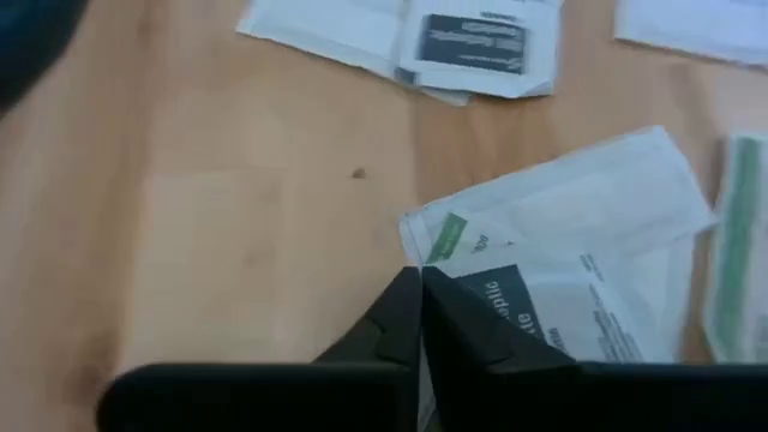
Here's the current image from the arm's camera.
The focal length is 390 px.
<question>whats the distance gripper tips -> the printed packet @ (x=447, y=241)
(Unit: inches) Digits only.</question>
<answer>0.6</answer>
